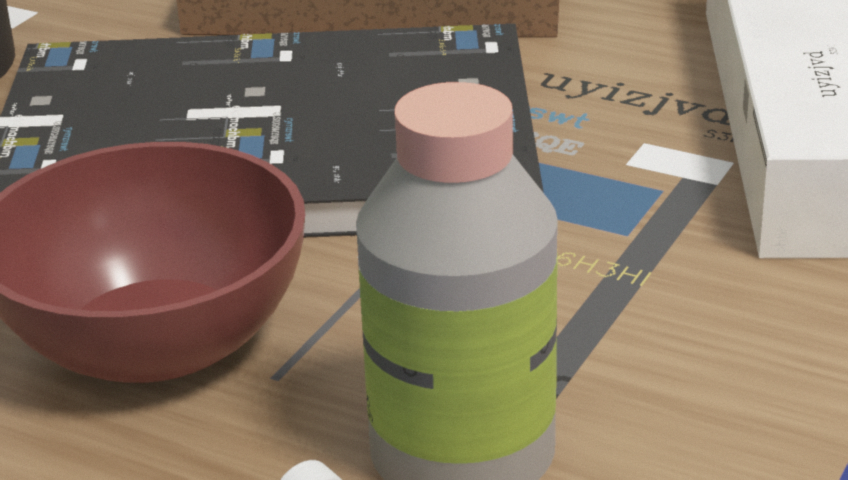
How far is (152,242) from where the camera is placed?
0.580 metres

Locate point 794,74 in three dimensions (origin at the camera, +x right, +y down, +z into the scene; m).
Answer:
(0.129, -0.058, 0.612)

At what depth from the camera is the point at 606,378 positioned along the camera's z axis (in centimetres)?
53.1

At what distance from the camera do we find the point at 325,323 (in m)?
0.561

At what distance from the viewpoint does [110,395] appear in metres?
0.532

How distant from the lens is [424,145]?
1.441ft

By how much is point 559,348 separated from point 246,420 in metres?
0.100

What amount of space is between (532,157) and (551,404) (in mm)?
151

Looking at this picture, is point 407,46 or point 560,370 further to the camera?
point 407,46

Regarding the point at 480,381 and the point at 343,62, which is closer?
the point at 480,381

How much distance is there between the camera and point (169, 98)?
2.183ft

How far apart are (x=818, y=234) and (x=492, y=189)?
0.569ft

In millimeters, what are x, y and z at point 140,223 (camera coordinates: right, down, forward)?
(-94, -5, 580)

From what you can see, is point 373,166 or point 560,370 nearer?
point 560,370

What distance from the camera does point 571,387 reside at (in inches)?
20.78

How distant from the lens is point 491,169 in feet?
1.457

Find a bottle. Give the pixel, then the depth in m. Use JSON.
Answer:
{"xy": [458, 297], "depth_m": 0.447}

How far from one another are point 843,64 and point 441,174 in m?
0.231
